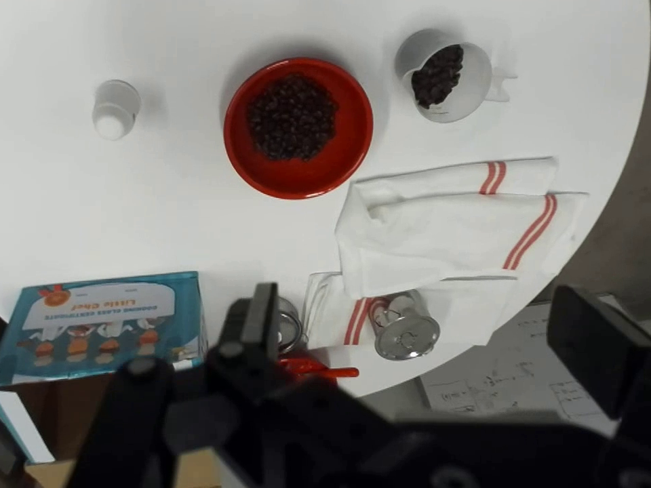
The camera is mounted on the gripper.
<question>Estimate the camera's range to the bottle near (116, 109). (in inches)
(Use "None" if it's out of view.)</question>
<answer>18.9 in</answer>
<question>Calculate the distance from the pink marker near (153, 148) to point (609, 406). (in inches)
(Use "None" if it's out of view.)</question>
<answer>None</answer>
